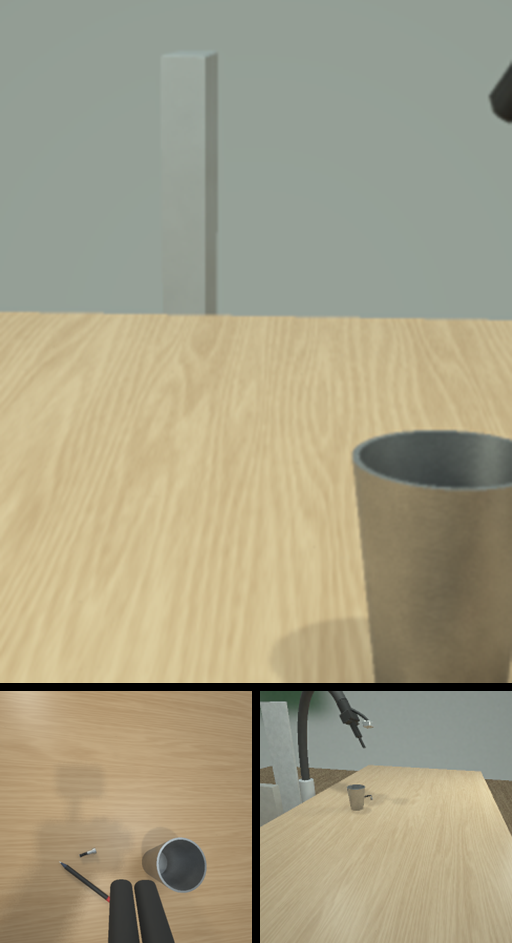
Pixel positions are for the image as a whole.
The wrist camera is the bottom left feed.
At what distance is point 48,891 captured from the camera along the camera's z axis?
289 mm

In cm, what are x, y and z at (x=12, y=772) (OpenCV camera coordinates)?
(-21.9, -8.5, 32.4)

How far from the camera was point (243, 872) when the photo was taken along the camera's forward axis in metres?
0.393

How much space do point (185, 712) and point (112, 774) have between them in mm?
256

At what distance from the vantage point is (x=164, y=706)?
17.57 inches

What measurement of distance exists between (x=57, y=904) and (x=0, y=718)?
0.379m

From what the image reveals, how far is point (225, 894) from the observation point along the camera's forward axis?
1.212 feet

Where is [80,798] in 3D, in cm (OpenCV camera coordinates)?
(-9.3, -3.6, 34.3)

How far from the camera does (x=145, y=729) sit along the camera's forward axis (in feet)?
1.371

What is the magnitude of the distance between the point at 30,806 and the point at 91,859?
0.156 metres

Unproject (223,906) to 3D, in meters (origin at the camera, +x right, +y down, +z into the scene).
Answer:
(0.208, 0.192, 0.362)

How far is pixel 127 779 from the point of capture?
0.377 meters

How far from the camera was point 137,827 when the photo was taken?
35.8 cm

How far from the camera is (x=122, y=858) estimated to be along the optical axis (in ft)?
1.098

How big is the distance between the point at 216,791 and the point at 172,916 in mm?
301

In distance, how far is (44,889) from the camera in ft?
0.945

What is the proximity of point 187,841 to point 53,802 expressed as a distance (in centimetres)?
25.4
